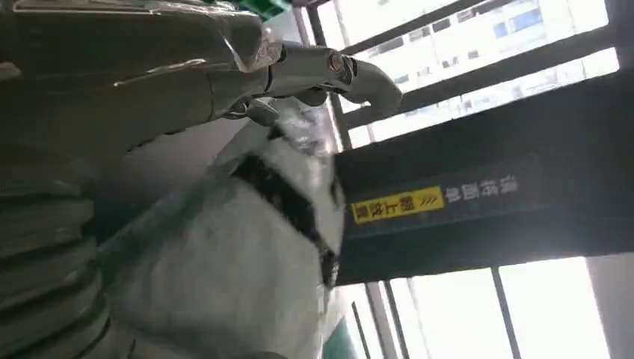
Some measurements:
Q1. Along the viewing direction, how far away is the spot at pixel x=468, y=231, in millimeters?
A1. ~349 mm

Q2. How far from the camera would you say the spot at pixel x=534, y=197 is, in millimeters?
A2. ~316 mm

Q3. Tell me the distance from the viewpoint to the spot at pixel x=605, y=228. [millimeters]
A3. ~295 mm

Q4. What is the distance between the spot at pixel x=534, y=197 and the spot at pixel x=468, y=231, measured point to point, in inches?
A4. ~2.8 in

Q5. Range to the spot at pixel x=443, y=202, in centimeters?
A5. ~35.6 cm

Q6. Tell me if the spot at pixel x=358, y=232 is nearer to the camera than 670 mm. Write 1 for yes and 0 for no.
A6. 1

